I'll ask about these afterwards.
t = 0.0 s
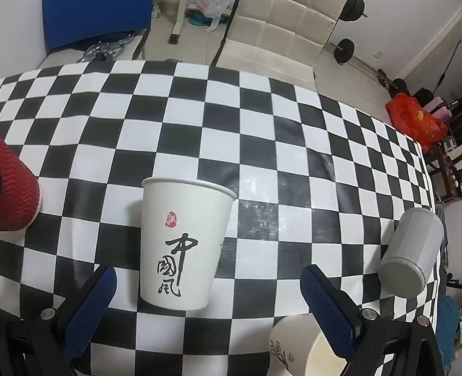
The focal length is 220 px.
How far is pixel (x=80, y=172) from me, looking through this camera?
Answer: 0.18 metres
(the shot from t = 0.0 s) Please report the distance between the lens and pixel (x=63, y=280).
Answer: 0.14 metres
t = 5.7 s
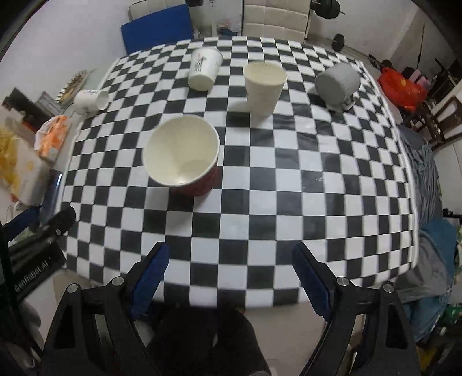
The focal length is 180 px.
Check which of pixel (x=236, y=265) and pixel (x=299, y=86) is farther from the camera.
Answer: Pixel (x=299, y=86)
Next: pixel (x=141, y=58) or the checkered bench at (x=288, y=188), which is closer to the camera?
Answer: The checkered bench at (x=288, y=188)
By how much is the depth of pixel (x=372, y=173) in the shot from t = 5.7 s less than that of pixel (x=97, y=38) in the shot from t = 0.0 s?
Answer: 0.35 metres
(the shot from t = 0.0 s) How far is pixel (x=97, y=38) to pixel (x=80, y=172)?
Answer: 0.83 metres
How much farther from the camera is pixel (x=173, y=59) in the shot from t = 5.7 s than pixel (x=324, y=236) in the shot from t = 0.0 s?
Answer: 0.14 metres
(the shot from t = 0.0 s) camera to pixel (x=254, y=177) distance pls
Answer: 0.23 metres
